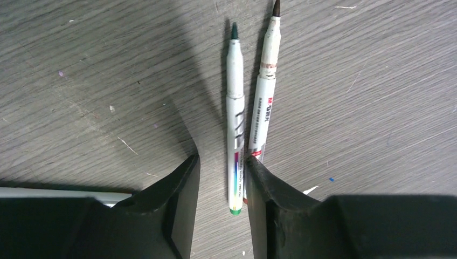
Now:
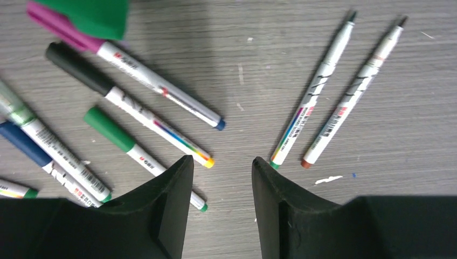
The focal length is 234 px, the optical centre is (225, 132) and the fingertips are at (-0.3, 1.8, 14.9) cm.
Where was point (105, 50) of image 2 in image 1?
out of view
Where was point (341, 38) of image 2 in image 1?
[233, 62]
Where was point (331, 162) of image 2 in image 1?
[296, 179]
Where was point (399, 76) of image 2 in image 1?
[331, 67]
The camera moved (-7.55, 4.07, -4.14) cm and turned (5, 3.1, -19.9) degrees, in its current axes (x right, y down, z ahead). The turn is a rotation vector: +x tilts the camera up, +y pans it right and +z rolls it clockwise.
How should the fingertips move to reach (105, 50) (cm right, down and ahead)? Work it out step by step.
In image 1: out of view, so can't triangulate
Estimated depth ~ 14.4 cm
Right of the camera = (x - centre x) * depth / focal length = (105 - 225) * 14.4 / 234 = -7.4 cm
Down from the camera = (y - centre y) * depth / focal length = (50 - 132) * 14.4 / 234 = -5.0 cm
Offset = (right, down, depth) - fingertips = (-7.4, -5.0, 14.4) - (-0.3, 1.8, 14.9) = (-7.1, -6.8, -0.5) cm
Would closing now pinch that exact spot? no
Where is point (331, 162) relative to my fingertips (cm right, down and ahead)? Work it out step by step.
In image 1: (296, 179)
Lens distortion: small
Corrected for the turn = (296, 179) rotated by (-5, -3.1, 19.9) degrees = (260, 219)
Shift in x = 260 - 331 = -71 px
Pixels from centre = 260 - 225 = 35 px
Depth = (focal length * move right - pixels from centre * move ahead) / shift = (234 * (-7.55) - 35 * (-4.14)) / (-71) = (-1766.7 - (-144.9)) / (-71) = -1621.8 / (-71) = 22.8 cm
Right of the camera = (x - centre x) * depth / focal length = (331 - 225) * 22.8 / 234 = 10.3 cm
Down from the camera = (y - centre y) * depth / focal length = (162 - 132) * 22.8 / 234 = 2.9 cm
Offset = (right, down, depth) - fingertips = (10.3, 2.9, 22.8) - (-0.3, 1.8, 14.9) = (10.6, 1.1, 7.9) cm
Would closing now pinch that exact spot? no
